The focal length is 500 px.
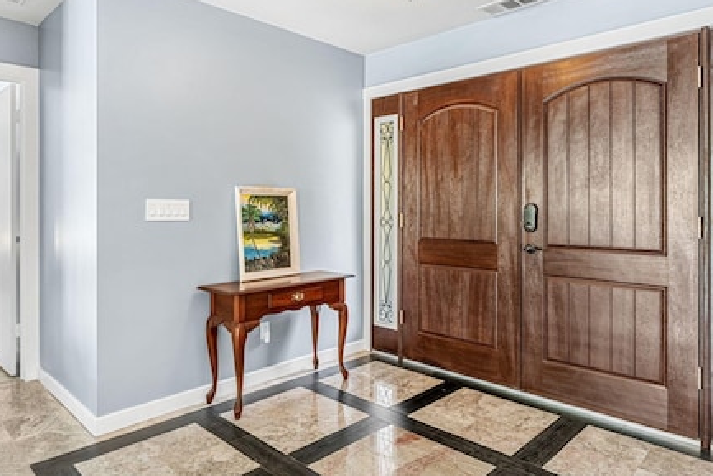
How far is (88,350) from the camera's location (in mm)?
2767

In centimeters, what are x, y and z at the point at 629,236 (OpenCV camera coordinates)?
(148, -2, 283)

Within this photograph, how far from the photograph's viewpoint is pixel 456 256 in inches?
141

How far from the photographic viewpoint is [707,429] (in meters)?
2.66

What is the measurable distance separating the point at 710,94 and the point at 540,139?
852 mm

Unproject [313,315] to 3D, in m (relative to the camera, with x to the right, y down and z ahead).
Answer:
(-0.31, 0.54, 3.65)

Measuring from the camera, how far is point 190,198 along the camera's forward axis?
9.92 feet

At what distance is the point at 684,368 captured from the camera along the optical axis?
8.88 feet

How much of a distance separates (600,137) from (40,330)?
3769 millimetres

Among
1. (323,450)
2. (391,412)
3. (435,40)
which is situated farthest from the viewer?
(435,40)

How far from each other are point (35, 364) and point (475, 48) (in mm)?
3717

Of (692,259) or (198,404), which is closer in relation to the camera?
(692,259)

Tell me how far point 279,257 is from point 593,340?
199 centimetres

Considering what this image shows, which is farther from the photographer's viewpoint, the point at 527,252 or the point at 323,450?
the point at 527,252

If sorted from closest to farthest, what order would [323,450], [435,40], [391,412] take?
[323,450], [391,412], [435,40]

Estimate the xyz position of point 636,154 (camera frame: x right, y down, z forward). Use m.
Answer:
(1.51, -0.46, 2.77)

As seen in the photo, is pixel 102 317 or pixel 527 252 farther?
pixel 527 252

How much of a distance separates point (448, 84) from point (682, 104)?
4.68 feet

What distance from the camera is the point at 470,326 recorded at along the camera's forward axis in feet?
11.6

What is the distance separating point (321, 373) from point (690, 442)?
2.18 metres

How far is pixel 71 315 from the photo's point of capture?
295 centimetres

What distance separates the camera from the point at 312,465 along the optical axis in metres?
2.45

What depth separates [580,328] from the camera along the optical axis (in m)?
3.04
